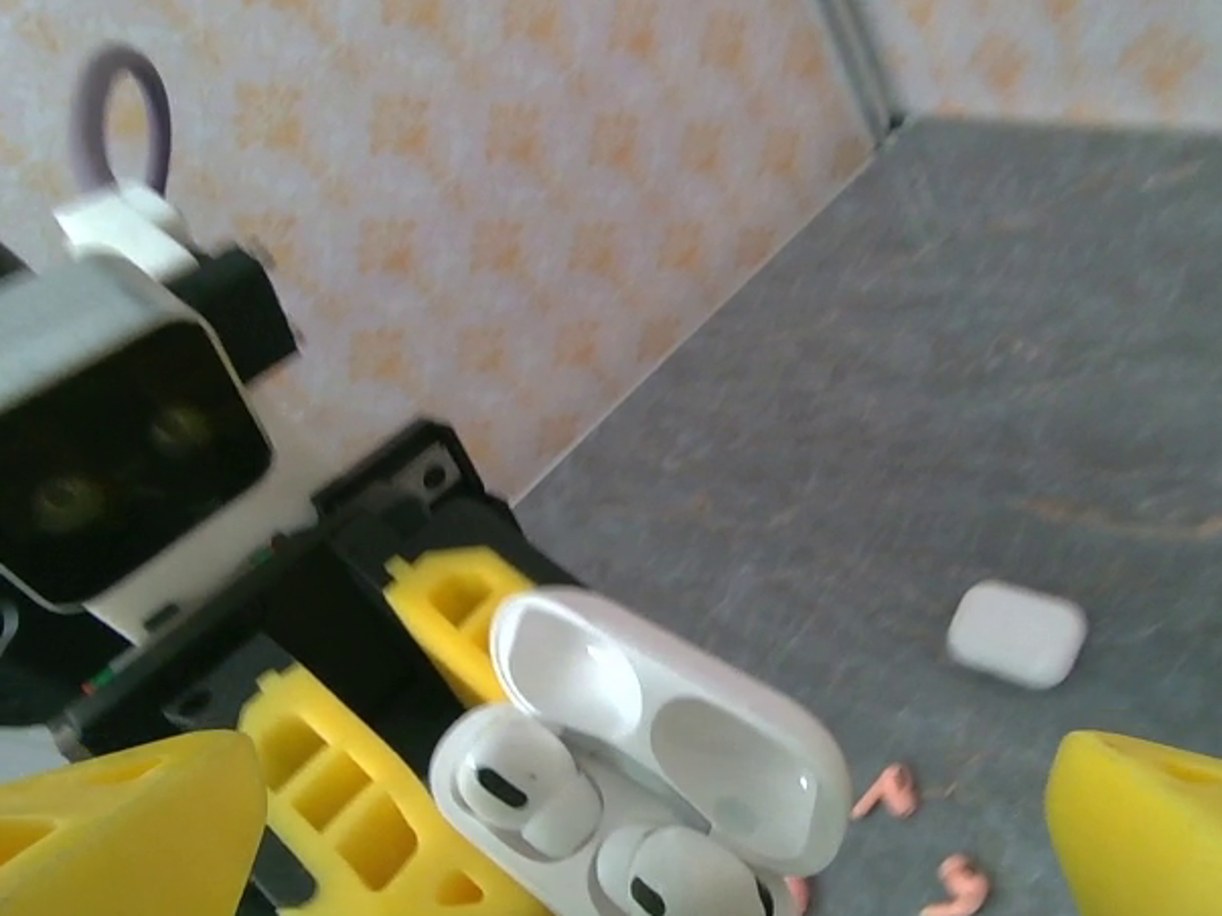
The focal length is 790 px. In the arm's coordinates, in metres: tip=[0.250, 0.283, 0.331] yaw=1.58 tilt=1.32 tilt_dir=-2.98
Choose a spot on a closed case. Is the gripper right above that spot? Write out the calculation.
Closed case: at (1018, 633)
Going straight down, the gripper lands at: (730, 827)
Error right in the picture ≈ 0.037 m
Error up in the picture ≈ 0.181 m
Picture right, in the arm's axes = (cos(yaw), sin(yaw)) = (cos(1.58), sin(1.58)) = (-0.009, 1.000)
Picture up, in the arm's axes = (-sin(yaw), cos(yaw)) = (-1.000, -0.009)
Move = error right · picture right + error up · picture up = 0.037 · (-0.009, 1.000) + 0.181 · (-1.000, -0.009) = (-0.181, 0.035) m
New position = tip + move = (0.250, 0.283) + (-0.181, 0.035) = (0.069, 0.318) m
Distance to move = √((-0.181)² + 0.035²) = 0.184 m
Lined up (within 0.02 m)? 0.184 ≥ 0.02, so no
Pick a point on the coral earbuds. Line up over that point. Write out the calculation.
Coral earbuds: at (882, 795)
Going straight down, the gripper lands at: (730, 827)
Error right in the picture ≈ -0.049 m (measured in the arm's xy plane; from this camera angle, the point appears right of the landing spot)
Error up in the picture ≈ 0.127 m
Picture right, in the arm's axes = (cos(yaw), sin(yaw)) = (cos(1.58), sin(1.58)) = (-0.009, 1.000)
Picture up, in the arm's axes = (-sin(yaw), cos(yaw)) = (-1.000, -0.009)
Move = error right · picture right + error up · picture up = -0.049 · (-0.009, 1.000) + 0.127 · (-1.000, -0.009) = (-0.127, -0.050) m
New position = tip + move = (0.250, 0.283) + (-0.127, -0.050) = (0.123, 0.233) m
Distance to move = √((-0.127)² + (-0.050)²) = 0.136 m
Lined up before moving (within 0.02 m)? 0.136 ≥ 0.02, so no
